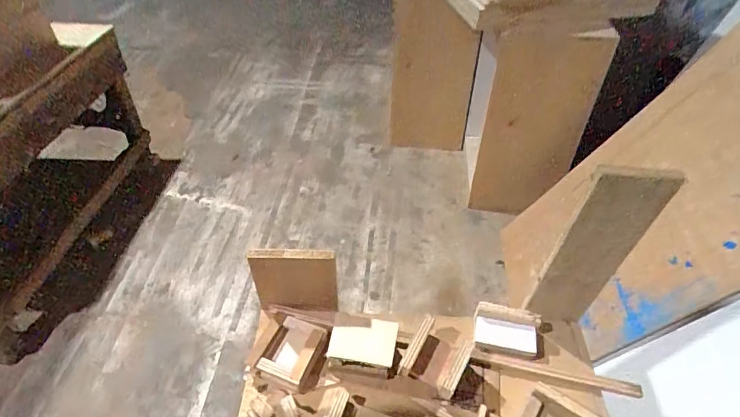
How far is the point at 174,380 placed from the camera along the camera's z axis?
1470 millimetres

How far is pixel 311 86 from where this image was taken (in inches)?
93.47

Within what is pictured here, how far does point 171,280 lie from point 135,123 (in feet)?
2.99

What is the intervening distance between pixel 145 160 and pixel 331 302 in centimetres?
175.9

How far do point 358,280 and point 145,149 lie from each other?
118.9 centimetres

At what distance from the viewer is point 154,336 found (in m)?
1.58

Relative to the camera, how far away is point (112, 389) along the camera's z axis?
1469mm

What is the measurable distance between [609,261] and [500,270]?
1.15 m

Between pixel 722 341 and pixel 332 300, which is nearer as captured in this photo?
pixel 332 300

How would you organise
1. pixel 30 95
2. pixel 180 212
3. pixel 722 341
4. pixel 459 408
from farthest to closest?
pixel 180 212 → pixel 30 95 → pixel 722 341 → pixel 459 408

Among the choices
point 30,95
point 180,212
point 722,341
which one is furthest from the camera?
point 180,212

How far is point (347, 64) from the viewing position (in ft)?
7.19

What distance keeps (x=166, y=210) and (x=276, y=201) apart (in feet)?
1.56

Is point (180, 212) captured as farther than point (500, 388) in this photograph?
Yes

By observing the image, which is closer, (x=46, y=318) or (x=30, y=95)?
(x=30, y=95)

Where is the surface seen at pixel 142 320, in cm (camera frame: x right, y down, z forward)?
(-82.0, 40.2, 162.0)

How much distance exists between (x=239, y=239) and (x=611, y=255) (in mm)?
1467

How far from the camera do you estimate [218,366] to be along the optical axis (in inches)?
57.68

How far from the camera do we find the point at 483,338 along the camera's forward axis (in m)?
0.72

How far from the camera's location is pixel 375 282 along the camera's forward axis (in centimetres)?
170.2

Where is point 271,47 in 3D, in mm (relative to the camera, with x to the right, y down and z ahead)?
(-535, -874, 2434)

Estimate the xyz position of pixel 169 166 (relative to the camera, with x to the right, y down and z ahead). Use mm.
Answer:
(-937, -195, 2104)

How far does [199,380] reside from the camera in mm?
1456
